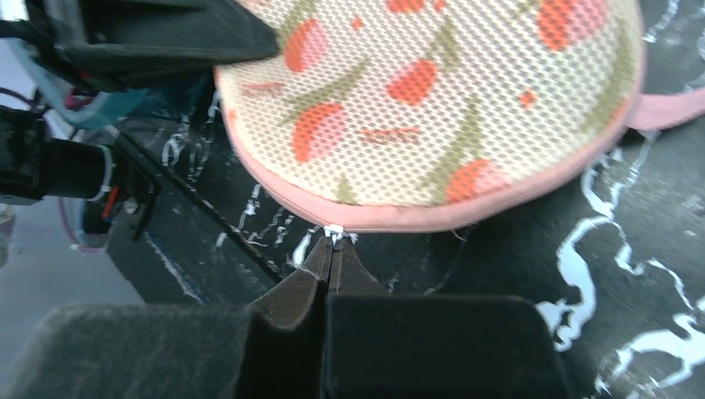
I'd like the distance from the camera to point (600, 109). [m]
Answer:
0.117 m
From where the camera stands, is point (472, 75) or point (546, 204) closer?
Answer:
point (472, 75)
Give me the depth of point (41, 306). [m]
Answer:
0.503 m
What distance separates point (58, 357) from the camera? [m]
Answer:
0.030 m
